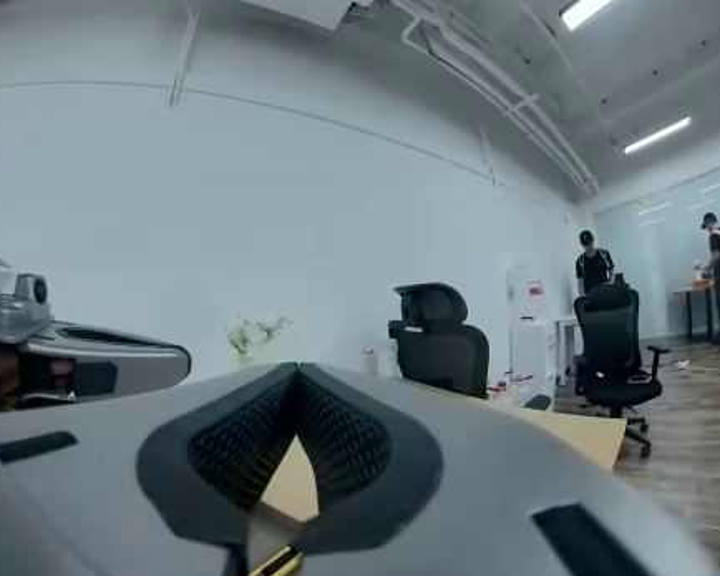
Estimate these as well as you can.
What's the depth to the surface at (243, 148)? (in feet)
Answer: ~3 ft
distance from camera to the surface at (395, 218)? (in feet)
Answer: ~5 ft
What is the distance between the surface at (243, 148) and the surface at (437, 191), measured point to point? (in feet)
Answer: ~4 ft
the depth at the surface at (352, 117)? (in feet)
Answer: ~4 ft
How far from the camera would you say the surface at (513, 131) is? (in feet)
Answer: ~9 ft
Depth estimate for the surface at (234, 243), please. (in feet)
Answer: ~3 ft
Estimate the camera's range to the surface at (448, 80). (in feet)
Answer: ~7 ft
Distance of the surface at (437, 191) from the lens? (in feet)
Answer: ~5 ft
